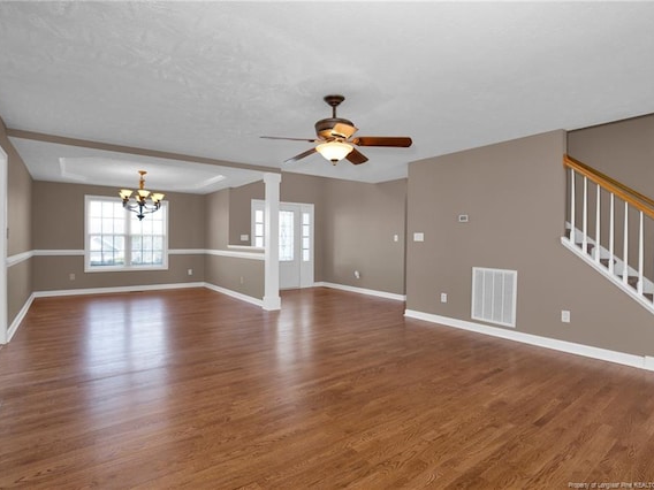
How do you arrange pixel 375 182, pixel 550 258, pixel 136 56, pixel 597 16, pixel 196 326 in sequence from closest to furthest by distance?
pixel 597 16 → pixel 136 56 → pixel 550 258 → pixel 196 326 → pixel 375 182

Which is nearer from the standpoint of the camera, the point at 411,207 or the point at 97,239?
the point at 411,207

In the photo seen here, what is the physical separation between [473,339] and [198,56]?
4094 mm

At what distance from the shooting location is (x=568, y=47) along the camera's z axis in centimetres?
240

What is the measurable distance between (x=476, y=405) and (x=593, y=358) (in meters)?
1.96

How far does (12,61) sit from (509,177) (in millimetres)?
4844

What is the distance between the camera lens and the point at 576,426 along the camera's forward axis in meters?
2.44

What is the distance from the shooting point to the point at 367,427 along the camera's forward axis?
240 centimetres

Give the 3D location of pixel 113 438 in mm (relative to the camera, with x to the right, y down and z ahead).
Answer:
(-1284, 1166, 2224)

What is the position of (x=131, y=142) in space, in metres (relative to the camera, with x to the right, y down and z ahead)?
(-2.44, -1.29, 4.64)

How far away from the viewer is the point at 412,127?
3997 mm

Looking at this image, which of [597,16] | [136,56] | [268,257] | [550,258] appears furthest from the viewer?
[268,257]

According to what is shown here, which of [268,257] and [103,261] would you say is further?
[103,261]

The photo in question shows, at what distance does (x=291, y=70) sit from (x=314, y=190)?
6.67m

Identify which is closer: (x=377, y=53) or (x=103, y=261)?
(x=377, y=53)

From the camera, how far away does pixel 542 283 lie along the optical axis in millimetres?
4258

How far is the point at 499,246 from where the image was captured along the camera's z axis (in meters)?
4.66

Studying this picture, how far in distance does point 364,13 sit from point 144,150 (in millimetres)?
3996

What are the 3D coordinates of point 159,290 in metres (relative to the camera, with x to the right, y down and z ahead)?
(-3.84, 1.04, 8.50)

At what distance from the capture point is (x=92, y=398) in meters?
2.79

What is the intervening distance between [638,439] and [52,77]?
472 cm

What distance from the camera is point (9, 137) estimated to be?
165 inches

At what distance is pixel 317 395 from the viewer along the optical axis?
9.48 ft
